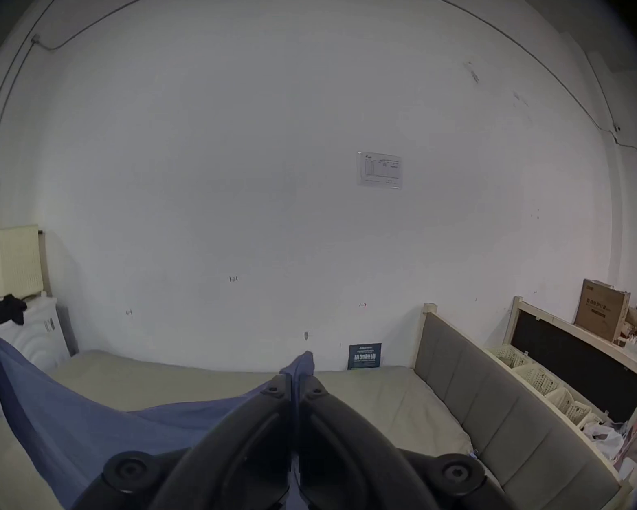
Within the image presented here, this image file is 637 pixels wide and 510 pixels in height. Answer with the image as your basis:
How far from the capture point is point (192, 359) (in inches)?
39.72

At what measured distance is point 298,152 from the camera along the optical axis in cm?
96.9

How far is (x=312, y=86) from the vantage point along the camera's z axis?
3.054 feet

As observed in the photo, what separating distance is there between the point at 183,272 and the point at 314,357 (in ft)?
2.529

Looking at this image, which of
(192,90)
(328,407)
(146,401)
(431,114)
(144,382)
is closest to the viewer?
(328,407)

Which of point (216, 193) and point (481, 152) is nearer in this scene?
point (216, 193)

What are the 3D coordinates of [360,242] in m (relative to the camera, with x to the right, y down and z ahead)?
(0.190, -0.059, 1.047)

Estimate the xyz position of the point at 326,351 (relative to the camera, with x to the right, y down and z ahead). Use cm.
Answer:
(4.5, 47.7, 108.9)

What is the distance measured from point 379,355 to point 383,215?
707 millimetres

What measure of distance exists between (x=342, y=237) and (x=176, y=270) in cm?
79.6

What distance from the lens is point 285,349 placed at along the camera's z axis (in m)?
1.063

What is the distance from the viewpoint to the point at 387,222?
1.051 metres

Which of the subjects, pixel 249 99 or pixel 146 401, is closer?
pixel 146 401

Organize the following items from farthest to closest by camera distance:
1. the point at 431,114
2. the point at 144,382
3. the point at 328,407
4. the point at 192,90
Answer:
the point at 431,114, the point at 192,90, the point at 144,382, the point at 328,407

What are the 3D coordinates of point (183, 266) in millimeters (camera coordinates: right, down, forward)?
(-631, 45, 962)

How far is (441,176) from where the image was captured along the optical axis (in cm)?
105.5

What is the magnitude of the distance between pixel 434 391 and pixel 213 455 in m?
1.089

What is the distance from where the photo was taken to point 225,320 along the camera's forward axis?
1.012 metres

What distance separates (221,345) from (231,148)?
3.093ft

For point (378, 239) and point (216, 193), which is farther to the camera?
point (378, 239)

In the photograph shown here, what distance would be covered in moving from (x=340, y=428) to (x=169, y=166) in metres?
1.200

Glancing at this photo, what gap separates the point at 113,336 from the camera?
0.939 meters

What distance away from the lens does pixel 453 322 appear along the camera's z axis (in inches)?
45.85
